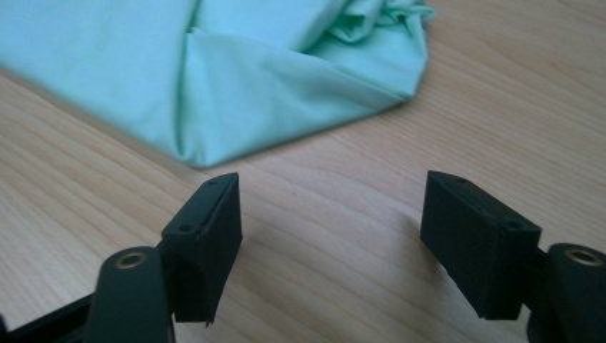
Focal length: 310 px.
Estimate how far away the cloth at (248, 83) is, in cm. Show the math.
Real size ≈ 18.6 cm
Opposite edges: (37, 83), (419, 83)
Size in pixels = 419 - 37 = 382 px
Distance = focal length × real size / size in pixels = 310 × 18.6 / 382 = 15.1 cm
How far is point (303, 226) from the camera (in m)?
0.114
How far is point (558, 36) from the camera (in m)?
0.163
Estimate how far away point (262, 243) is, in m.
0.111
